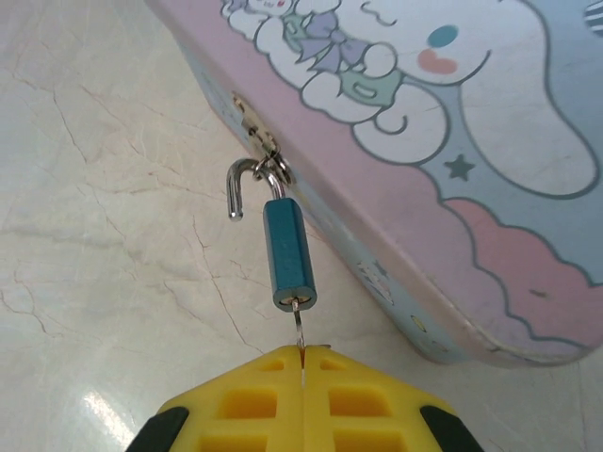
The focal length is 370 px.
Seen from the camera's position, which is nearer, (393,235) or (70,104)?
(393,235)

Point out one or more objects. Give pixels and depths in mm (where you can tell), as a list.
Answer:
- thin grey metal key [299,320]
- tiny blue-bodied padlock [287,254]: 91 mm

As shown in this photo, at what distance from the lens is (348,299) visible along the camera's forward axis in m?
0.14

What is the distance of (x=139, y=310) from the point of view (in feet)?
0.50

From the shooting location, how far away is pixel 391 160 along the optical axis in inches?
3.02

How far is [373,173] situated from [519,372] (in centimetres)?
9.7

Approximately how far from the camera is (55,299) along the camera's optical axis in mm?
160

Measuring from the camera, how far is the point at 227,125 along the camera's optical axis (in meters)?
0.18

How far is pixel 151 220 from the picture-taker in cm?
16.8

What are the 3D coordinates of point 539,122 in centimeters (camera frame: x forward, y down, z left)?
(7.4, -2.1, -4.9)

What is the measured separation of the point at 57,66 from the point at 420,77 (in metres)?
0.23

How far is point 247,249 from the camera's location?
156 millimetres

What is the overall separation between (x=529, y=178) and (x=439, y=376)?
0.08 m

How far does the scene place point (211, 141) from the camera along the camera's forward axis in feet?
0.59

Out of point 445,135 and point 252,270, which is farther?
point 252,270

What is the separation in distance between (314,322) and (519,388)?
72mm

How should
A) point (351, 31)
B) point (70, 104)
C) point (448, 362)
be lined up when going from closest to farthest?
point (351, 31) → point (448, 362) → point (70, 104)

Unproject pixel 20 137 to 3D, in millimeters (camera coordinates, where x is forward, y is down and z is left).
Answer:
(201, -49, 152)
